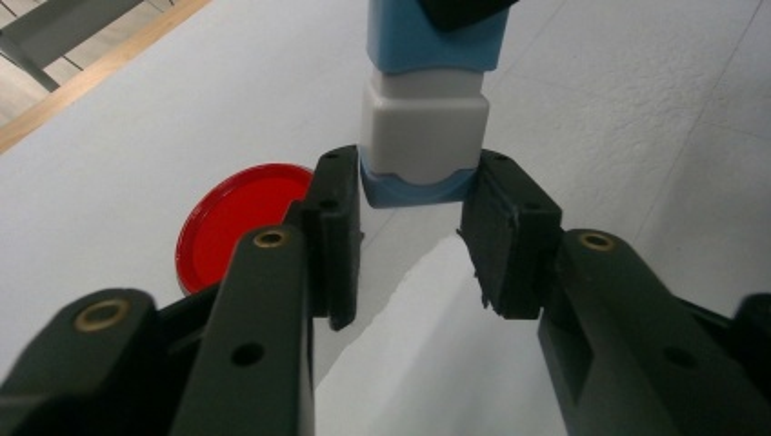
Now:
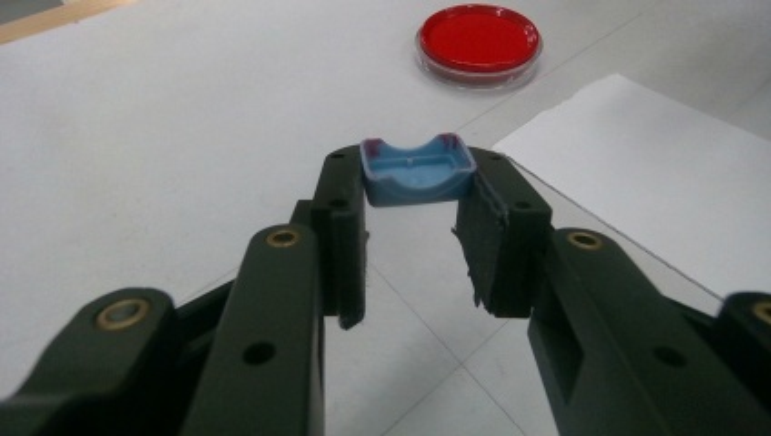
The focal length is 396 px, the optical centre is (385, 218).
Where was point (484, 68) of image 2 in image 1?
hidden
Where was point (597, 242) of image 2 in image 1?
on the gripper
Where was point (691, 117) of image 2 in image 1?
hidden
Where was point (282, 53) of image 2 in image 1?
[29, 304]
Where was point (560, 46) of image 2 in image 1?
hidden
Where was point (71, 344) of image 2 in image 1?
on the gripper
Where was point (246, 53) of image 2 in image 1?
out of view
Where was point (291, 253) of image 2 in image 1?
on the gripper
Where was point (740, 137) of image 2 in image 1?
hidden
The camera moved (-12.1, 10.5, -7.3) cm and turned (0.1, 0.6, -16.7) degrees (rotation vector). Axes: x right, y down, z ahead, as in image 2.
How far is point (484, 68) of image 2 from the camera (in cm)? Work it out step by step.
Match in image 1: hidden, so can't triangulate
Depth by eye ≈ 23.3 cm
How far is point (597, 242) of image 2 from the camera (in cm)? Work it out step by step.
Match in image 1: it moves with the camera, so can't triangulate
Depth by eye ≈ 7.2 cm
